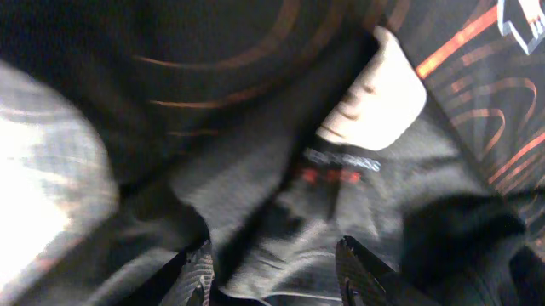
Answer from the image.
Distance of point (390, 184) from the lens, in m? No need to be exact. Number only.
0.11
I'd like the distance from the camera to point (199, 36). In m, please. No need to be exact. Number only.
0.06
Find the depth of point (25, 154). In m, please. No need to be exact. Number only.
0.06
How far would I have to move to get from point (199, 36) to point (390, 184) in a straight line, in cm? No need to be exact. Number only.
9
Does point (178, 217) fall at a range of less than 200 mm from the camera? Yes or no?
Yes.
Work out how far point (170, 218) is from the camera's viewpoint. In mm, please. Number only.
87
